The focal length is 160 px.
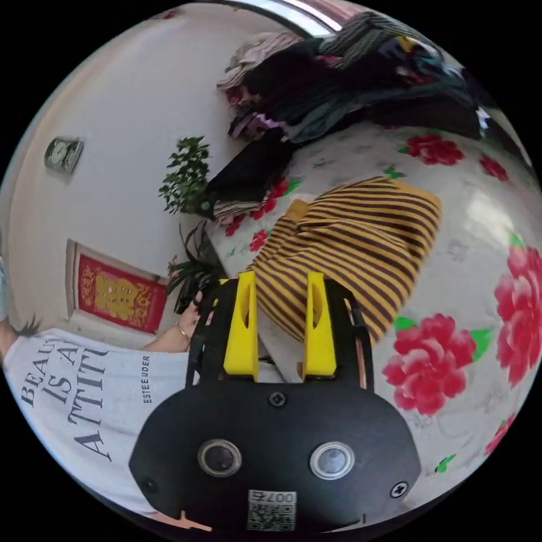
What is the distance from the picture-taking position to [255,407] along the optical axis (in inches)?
1.66

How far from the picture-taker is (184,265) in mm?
1349

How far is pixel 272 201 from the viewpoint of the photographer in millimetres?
620

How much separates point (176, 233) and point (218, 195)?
2.688 ft

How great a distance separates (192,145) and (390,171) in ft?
3.228

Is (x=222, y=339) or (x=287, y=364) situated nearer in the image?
(x=222, y=339)

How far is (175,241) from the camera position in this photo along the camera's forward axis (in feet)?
4.244

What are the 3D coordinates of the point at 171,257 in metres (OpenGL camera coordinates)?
(-0.971, 0.177, -1.356)

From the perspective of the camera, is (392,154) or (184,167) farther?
(184,167)

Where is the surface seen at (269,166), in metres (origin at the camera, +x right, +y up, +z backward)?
(-0.012, 0.481, -0.607)

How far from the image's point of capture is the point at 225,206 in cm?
75.0

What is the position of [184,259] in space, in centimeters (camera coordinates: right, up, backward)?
(-85.7, 16.3, -142.0)

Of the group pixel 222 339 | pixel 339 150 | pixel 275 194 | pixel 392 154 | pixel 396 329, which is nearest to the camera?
pixel 222 339

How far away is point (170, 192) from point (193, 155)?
27.1 cm

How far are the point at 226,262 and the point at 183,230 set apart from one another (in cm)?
88.6

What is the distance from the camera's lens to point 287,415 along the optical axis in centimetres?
4.0

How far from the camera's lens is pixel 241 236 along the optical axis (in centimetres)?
70.1

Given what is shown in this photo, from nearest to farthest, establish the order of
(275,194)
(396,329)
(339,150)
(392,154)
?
(396,329) < (392,154) < (339,150) < (275,194)

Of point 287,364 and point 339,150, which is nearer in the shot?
point 287,364

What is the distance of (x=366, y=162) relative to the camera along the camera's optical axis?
350 millimetres

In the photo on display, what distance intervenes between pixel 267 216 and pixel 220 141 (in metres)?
1.050

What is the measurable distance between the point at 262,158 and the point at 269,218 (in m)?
0.299

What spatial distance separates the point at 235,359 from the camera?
0.063 m
